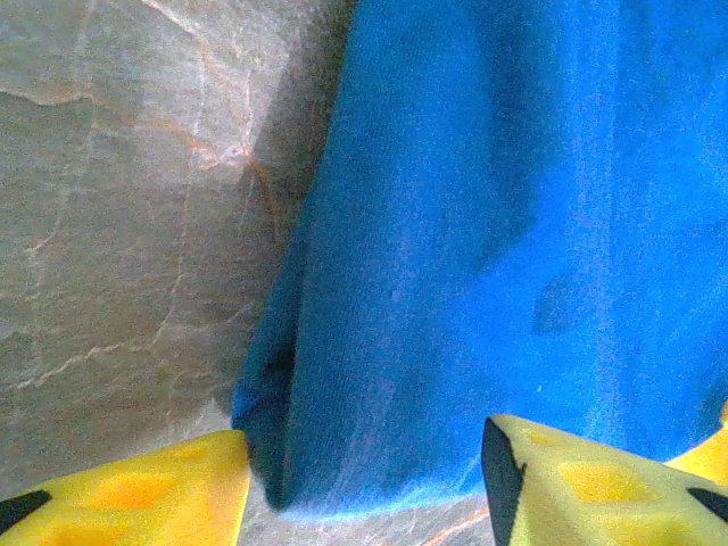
pixel (393, 225) depth value (millimetres):
95
pixel (596, 24) depth value (millimetres):
109
pixel (182, 524) depth value (millimetres):
63
pixel (118, 452) depth value (millimetres):
94
pixel (33, 358) depth value (millimetres):
79
pixel (145, 473) depth value (millimetres):
68
